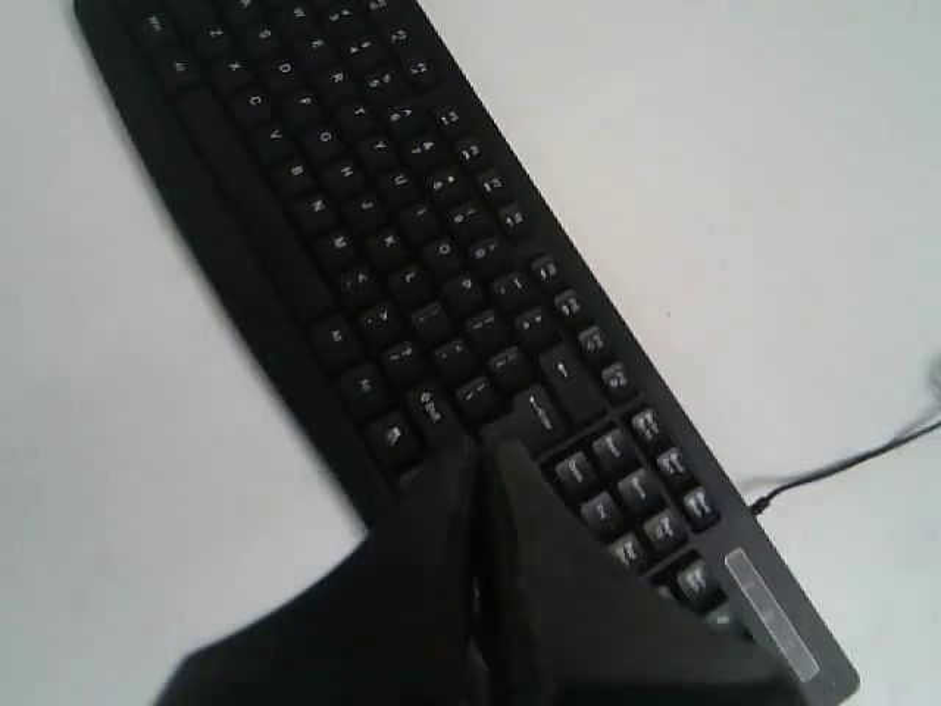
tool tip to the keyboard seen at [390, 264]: 8 in.
